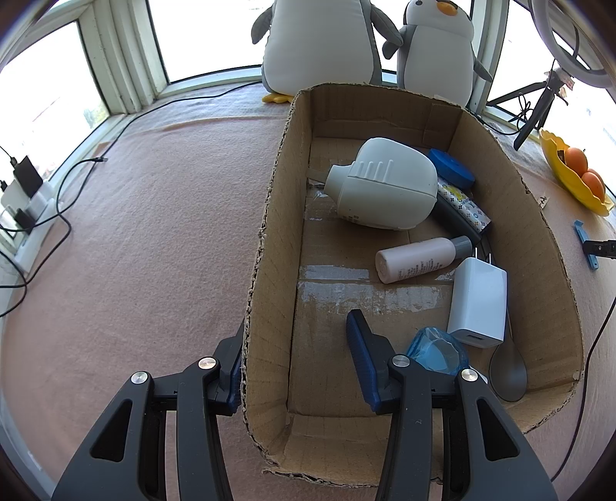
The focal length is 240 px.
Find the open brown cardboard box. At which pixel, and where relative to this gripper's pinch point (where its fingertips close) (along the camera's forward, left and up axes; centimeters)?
(266, 270), offset (-4.1, 1.4, 2.9)

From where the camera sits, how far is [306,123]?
0.188 metres

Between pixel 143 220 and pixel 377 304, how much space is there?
21.1 centimetres

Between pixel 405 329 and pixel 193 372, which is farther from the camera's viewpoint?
pixel 405 329

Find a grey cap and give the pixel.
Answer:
[462, 248]

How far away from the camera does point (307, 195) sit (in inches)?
7.13

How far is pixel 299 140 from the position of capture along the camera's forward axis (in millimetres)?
158

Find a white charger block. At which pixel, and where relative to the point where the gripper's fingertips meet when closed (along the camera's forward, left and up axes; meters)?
(477, 305), offset (-0.028, -0.096, 0.008)

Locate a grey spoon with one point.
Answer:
[508,370]

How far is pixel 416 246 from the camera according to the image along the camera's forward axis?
132 millimetres

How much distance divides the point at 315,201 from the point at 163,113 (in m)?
0.388

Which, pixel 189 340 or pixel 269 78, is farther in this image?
pixel 269 78

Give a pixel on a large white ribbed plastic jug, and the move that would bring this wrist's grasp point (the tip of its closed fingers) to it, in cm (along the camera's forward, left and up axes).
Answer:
[385,185], offset (-1.1, -4.4, 7.3)

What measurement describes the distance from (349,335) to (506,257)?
0.137 metres

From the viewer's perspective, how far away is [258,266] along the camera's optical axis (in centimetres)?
8.2

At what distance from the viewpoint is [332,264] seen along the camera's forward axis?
14.9 centimetres

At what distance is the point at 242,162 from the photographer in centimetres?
21.5

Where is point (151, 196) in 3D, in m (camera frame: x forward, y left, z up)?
(0.201, 0.157, 0.061)

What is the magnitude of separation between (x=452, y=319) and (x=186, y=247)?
0.187 meters

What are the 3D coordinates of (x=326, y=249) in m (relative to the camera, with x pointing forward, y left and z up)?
(0.155, -0.015, 0.005)

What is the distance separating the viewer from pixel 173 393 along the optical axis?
0.062 metres
